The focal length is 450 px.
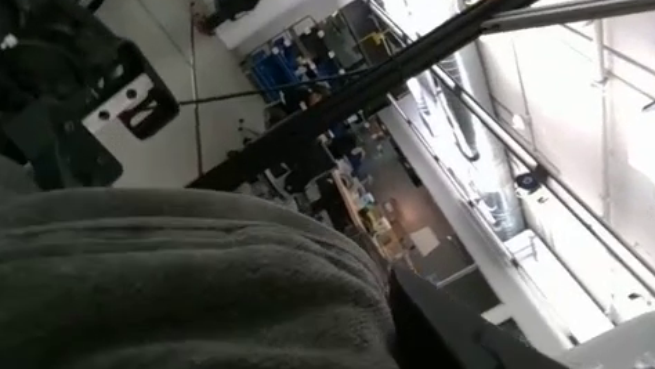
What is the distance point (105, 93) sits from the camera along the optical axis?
0.872 ft

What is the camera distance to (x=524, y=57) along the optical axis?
391.9 cm

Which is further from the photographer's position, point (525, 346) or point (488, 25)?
point (488, 25)

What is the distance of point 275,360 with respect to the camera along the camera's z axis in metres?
0.06

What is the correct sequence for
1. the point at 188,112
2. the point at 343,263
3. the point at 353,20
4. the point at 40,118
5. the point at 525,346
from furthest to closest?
the point at 353,20 → the point at 188,112 → the point at 40,118 → the point at 343,263 → the point at 525,346

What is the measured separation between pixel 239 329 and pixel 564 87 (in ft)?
13.29

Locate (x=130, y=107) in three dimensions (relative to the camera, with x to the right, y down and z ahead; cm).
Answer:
(-12.1, -4.7, 27.7)

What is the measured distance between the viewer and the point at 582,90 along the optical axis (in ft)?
11.04

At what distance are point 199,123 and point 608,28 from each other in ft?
11.21

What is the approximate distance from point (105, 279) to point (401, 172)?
4.93m

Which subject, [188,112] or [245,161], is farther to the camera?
[188,112]

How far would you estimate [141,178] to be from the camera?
120.19 inches

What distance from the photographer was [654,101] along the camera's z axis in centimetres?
273.8

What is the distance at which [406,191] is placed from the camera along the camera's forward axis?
4889mm

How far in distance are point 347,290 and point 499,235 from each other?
507.7 cm

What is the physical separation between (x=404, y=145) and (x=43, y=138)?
492.9 cm

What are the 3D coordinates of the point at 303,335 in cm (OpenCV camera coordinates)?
(-0.4, 2.3, 6.8)

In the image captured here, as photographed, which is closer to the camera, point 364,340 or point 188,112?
point 364,340

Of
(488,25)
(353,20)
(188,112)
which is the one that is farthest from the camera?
(353,20)

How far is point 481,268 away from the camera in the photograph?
4.72 metres

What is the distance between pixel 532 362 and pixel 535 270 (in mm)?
5206

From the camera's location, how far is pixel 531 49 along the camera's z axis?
3.74m

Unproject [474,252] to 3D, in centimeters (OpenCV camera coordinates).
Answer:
(157.6, 73.0, 475.9)
